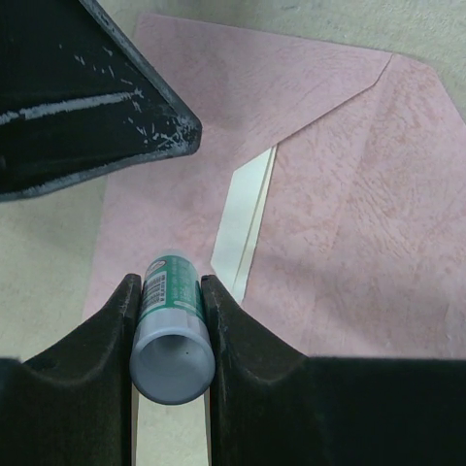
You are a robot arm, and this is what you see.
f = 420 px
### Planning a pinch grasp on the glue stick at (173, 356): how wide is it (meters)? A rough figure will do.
Roughly 0.02 meters.

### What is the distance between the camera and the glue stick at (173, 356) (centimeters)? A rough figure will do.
Roughly 10 centimeters.

